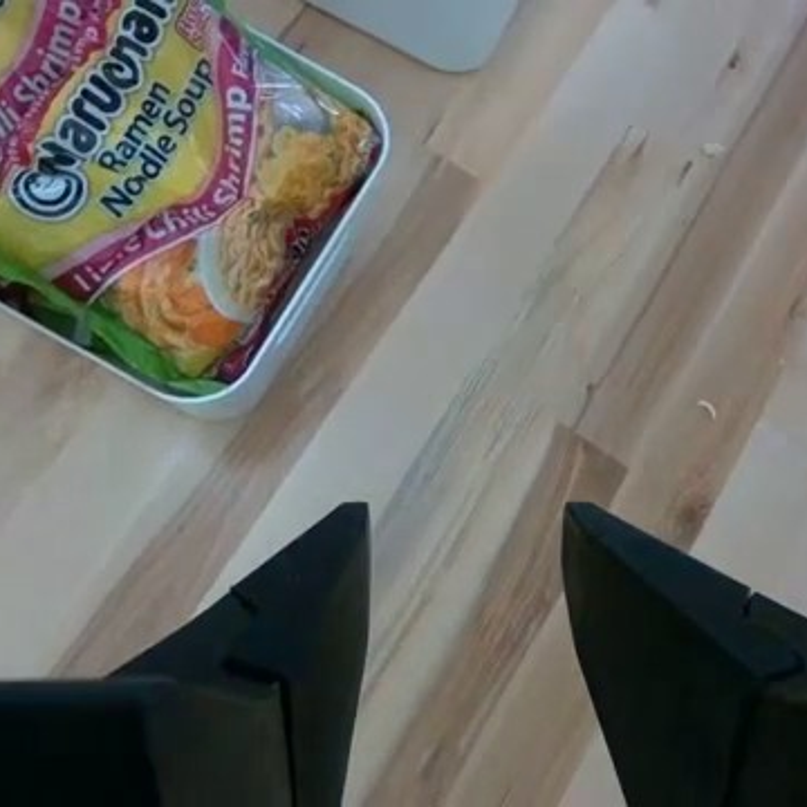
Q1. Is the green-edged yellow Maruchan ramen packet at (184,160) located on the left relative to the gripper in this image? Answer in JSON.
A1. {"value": true}

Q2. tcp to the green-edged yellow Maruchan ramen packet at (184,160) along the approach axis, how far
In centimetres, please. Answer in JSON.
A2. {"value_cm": 16.4}

